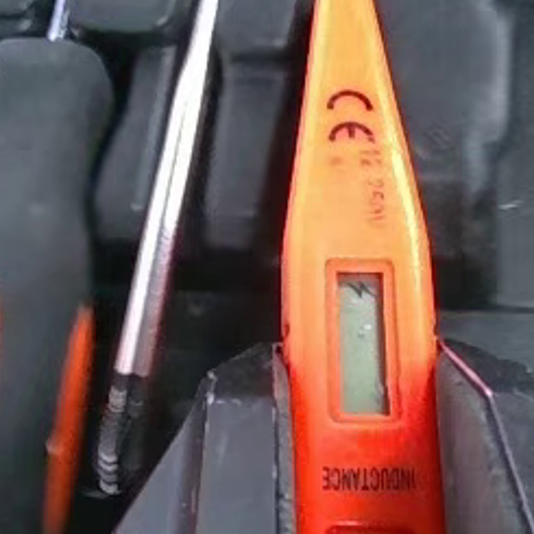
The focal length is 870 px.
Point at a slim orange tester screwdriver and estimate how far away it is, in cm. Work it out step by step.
Pixel: (367, 393)
Edge pixels: (283, 329), (433, 324)
Size in the image = √((433 − 283)² + (329 − 324)²) = 150 px
Real size ≈ 1.6 cm
Depth = focal length × real size / size in the image = 870 × 1.6 / 150 = 9.3 cm
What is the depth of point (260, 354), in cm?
9.4
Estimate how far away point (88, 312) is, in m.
0.113
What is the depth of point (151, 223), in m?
0.118
